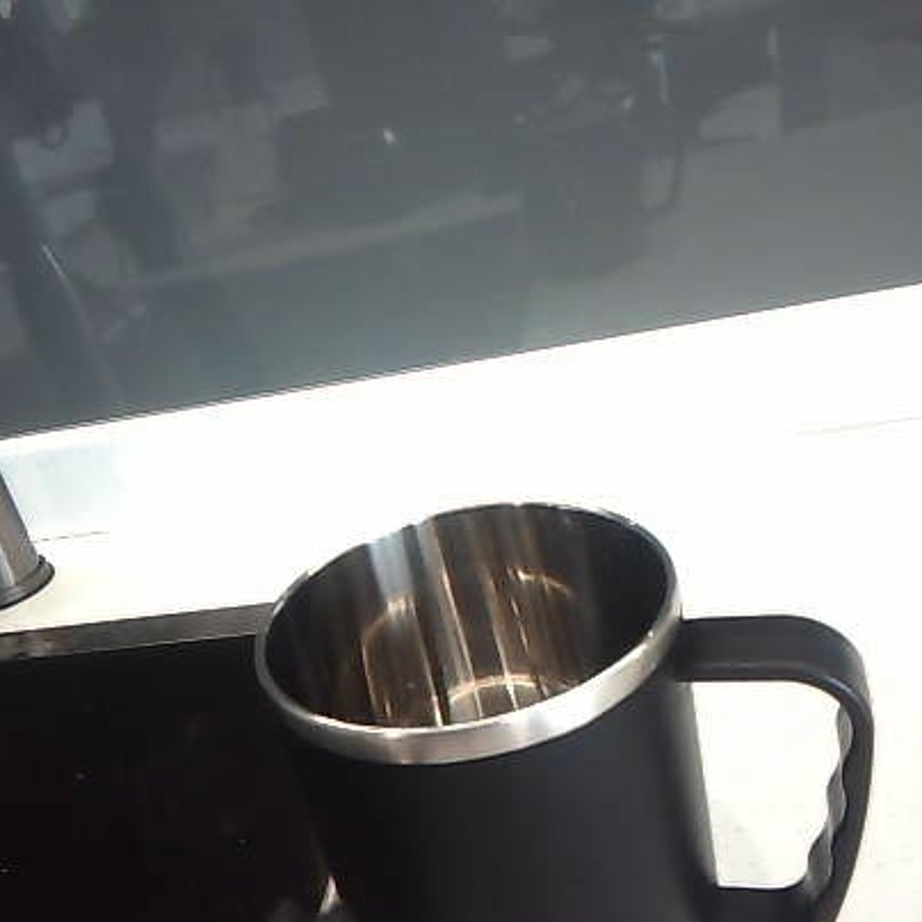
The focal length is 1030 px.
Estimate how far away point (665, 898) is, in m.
0.199
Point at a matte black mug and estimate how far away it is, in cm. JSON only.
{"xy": [480, 674], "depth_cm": 25.0}
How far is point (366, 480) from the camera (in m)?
0.524
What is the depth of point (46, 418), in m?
0.554
